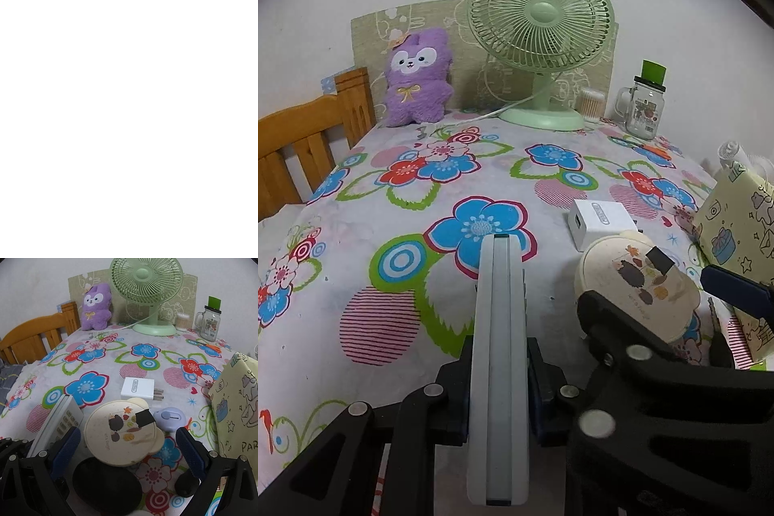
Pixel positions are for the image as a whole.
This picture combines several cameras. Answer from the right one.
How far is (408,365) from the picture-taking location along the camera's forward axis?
117mm

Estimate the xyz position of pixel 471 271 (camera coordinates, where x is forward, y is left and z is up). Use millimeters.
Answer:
(165, 30, -9)

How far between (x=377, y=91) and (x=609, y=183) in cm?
52.2

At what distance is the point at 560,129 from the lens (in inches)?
15.64

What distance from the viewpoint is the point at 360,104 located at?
38.3cm

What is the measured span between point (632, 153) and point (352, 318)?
0.443m

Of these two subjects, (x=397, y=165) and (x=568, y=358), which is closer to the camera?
(x=568, y=358)

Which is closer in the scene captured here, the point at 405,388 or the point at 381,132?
the point at 405,388

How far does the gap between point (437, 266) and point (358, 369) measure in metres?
0.087

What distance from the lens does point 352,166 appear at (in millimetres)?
278

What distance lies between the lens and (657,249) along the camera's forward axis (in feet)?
0.469

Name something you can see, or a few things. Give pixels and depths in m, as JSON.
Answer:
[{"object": "white remote control", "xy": [498, 360], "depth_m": 0.080}, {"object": "floral tablecloth", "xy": [398, 247], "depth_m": 0.176}]

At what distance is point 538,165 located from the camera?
28.4 centimetres

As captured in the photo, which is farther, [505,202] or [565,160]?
[565,160]

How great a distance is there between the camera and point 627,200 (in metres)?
0.250

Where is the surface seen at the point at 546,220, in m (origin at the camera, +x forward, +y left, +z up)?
(0.210, -0.026, 0.032)

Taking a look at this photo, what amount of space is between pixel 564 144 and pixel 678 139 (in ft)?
1.802

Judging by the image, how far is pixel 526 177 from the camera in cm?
25.9
